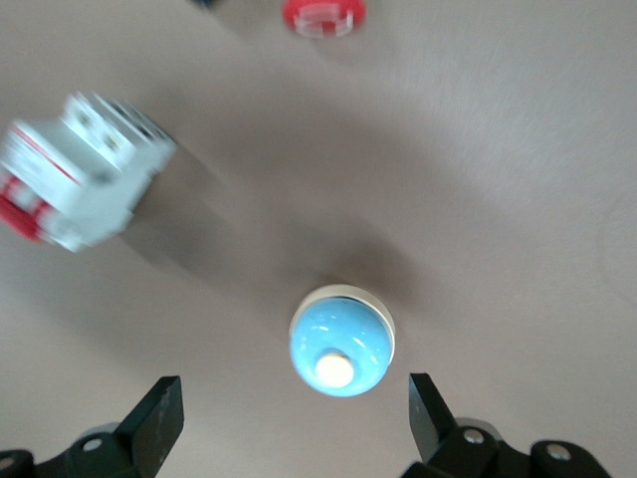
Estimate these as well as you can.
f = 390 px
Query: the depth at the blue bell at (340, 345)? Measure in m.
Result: 0.204
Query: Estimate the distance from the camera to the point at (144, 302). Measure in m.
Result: 0.263
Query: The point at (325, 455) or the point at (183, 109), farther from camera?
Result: point at (325, 455)
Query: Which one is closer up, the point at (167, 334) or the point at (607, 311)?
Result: point at (607, 311)
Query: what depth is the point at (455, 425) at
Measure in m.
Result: 0.113
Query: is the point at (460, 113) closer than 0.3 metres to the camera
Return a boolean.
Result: True
